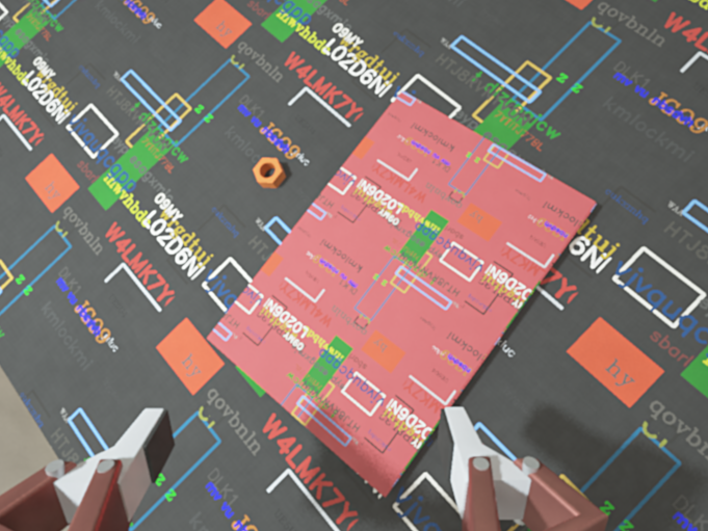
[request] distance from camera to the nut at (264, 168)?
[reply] The camera is 0.265 m from the nut at (264, 168).
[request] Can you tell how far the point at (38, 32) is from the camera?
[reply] The point at (38, 32) sits about 0.328 m away.
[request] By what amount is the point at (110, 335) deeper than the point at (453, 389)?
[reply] Just about 0.049 m.
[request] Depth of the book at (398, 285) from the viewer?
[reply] The camera is 0.229 m from the book at (398, 285).
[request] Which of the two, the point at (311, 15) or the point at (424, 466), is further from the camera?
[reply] Probably the point at (311, 15).
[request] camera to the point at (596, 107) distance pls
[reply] Approximately 0.242 m.
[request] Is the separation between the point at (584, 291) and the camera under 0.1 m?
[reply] no
